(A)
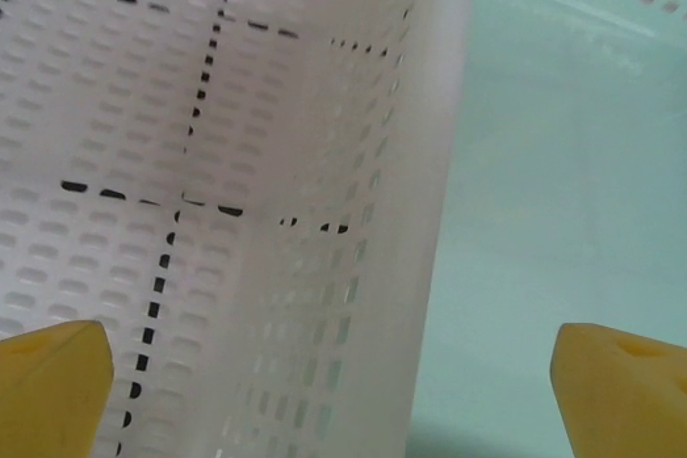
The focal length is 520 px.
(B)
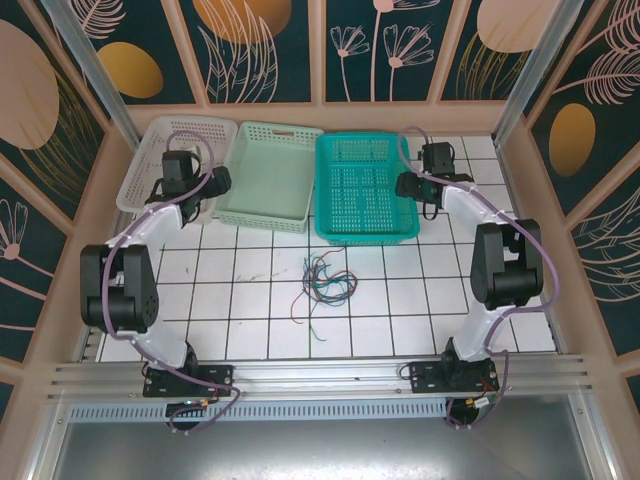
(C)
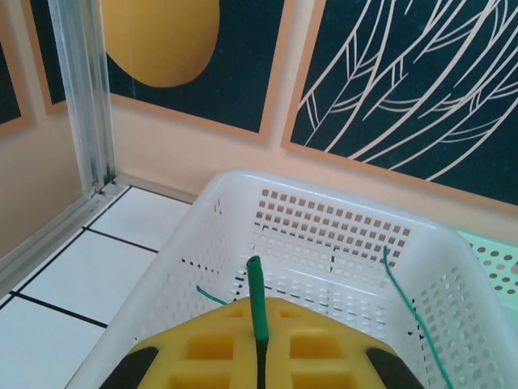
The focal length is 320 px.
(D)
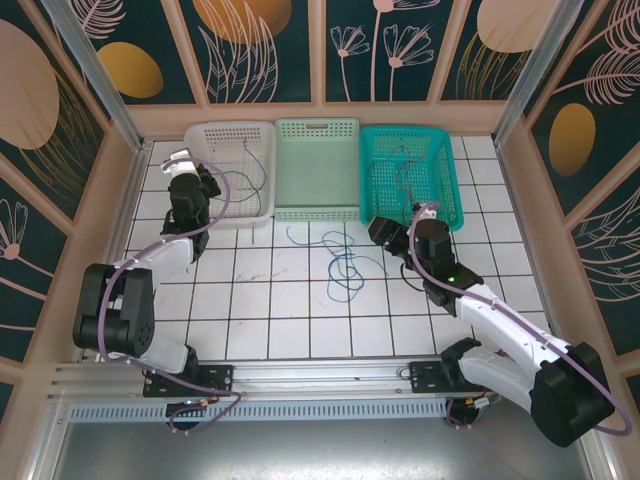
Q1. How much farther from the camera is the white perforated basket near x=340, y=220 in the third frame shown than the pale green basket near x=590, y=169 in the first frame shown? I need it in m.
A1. 0.080 metres

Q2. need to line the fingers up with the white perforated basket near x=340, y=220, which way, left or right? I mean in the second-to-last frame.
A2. Right

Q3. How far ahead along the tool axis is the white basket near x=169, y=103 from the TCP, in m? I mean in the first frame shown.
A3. About 0.153 metres

